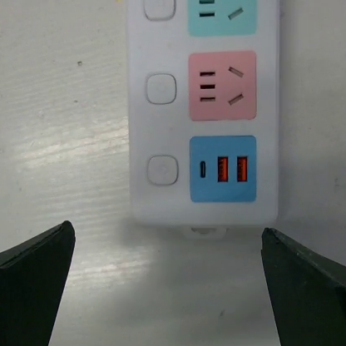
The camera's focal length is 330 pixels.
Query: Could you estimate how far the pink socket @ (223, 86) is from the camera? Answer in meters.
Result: Seen from the camera, the pink socket @ (223, 86) lies at a depth of 0.166 m.
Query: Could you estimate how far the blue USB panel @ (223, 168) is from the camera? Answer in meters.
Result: Seen from the camera, the blue USB panel @ (223, 168) lies at a depth of 0.170 m.
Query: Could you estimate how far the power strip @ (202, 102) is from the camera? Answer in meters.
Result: Seen from the camera, the power strip @ (202, 102) lies at a depth of 0.167 m.
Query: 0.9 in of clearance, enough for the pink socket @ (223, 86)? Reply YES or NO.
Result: NO
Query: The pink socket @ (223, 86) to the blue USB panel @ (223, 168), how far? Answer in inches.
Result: The blue USB panel @ (223, 168) lies at a distance from the pink socket @ (223, 86) of about 1.7 in.
